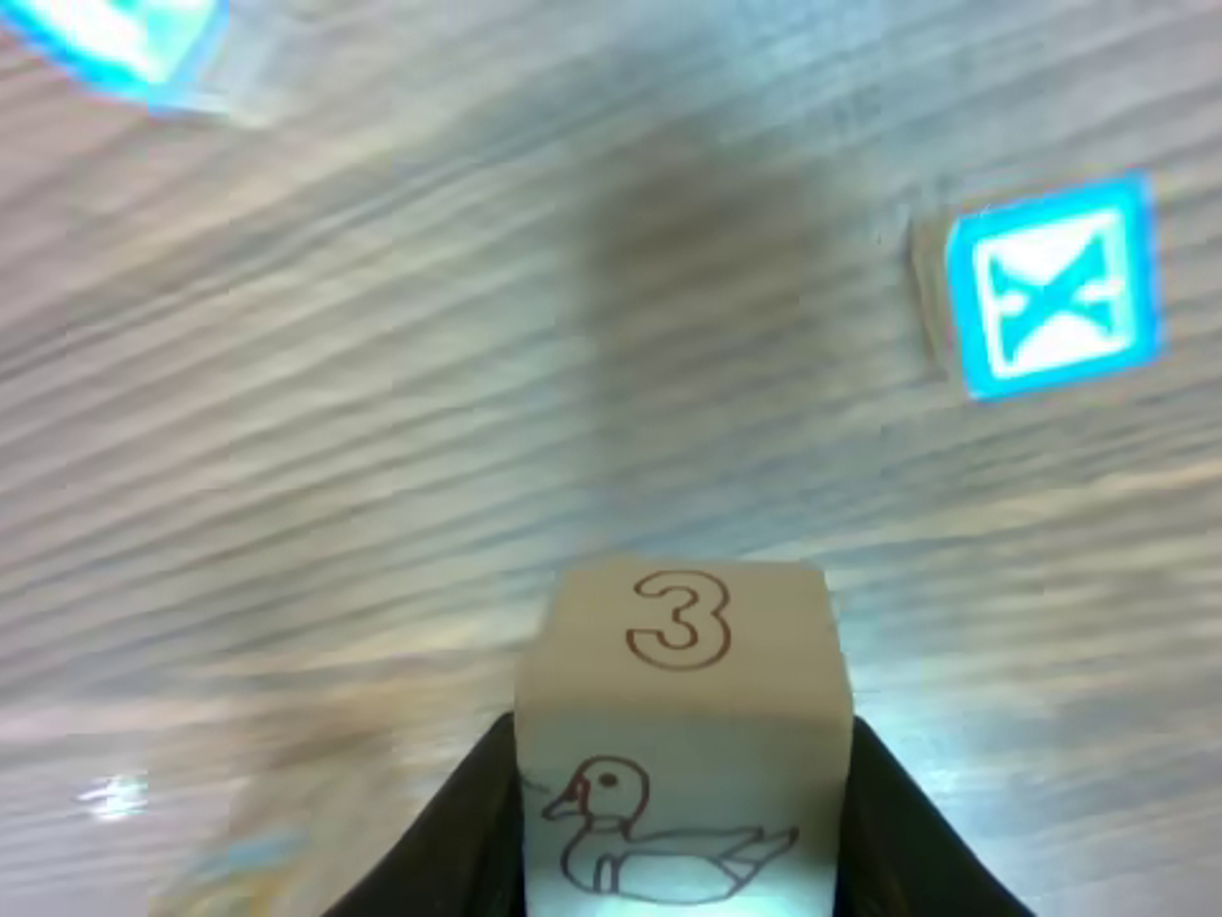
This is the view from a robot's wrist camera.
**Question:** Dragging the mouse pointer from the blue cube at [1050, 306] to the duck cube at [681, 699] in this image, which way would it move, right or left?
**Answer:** Left

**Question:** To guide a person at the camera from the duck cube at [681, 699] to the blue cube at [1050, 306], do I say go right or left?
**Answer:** Right

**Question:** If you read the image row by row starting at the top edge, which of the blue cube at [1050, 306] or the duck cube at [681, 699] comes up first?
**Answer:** The blue cube

